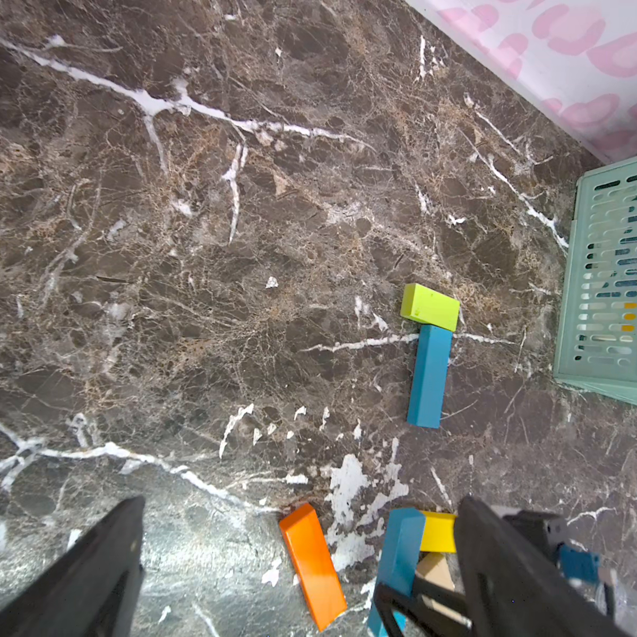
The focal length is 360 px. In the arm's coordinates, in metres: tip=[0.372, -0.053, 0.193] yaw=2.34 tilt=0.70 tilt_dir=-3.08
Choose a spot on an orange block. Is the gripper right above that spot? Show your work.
Orange block: at (312, 562)
Where the gripper would land: (179, 405)
Gap right in the image ~ 0.102 m
Gap up in the image ~ -0.124 m
Image right, in the arm's axes = (cos(yaw), sin(yaw)) = (cos(2.34), sin(2.34)) = (-0.696, 0.718)
Image up, in the arm's axes = (-sin(yaw), cos(yaw)) = (-0.718, -0.696)
Move = gap right * image right + gap up * image up = 0.102 * (-0.696, 0.718) + (-0.124) * (-0.718, -0.696) = (0.018, 0.160) m
Goal = tip + move = (0.372, -0.053) + (0.018, 0.160) = (0.390, 0.107) m
Length of the move = sqrt(0.018**2 + 0.160**2) = 0.161 m
Lined up (within 0.02 m)? 0.161 >= 0.02, so no
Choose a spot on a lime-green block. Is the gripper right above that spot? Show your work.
Lime-green block: at (430, 306)
Where the gripper would land: (179, 405)
Gap right in the image ~ 0.222 m
Gap up in the image ~ 0.073 m
Image right, in the arm's axes = (cos(yaw), sin(yaw)) = (cos(2.34), sin(2.34)) = (-0.696, 0.718)
Image up, in the arm's axes = (-sin(yaw), cos(yaw)) = (-0.718, -0.696)
Move = gap right * image right + gap up * image up = 0.222 * (-0.696, 0.718) + 0.073 * (-0.718, -0.696) = (-0.207, 0.109) m
Goal = tip + move = (0.372, -0.053) + (-0.207, 0.109) = (0.165, 0.056) m
Length of the move = sqrt((-0.207)**2 + 0.109**2) = 0.234 m
Lined up (within 0.02 m)? 0.234 >= 0.02, so no
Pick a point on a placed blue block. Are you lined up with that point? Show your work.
Placed blue block: at (430, 374)
Where the gripper would land: (179, 405)
Gap right in the image ~ 0.224 m
Gap up in the image ~ 0.011 m
Image right, in the arm's axes = (cos(yaw), sin(yaw)) = (cos(2.34), sin(2.34)) = (-0.696, 0.718)
Image up, in the arm's axes = (-sin(yaw), cos(yaw)) = (-0.718, -0.696)
Move = gap right * image right + gap up * image up = 0.224 * (-0.696, 0.718) + 0.011 * (-0.718, -0.696) = (-0.164, 0.153) m
Goal = tip + move = (0.372, -0.053) + (-0.164, 0.153) = (0.208, 0.100) m
Length of the move = sqrt((-0.164)**2 + 0.153**2) = 0.224 m
Lined up (within 0.02 m)? 0.224 >= 0.02, so no
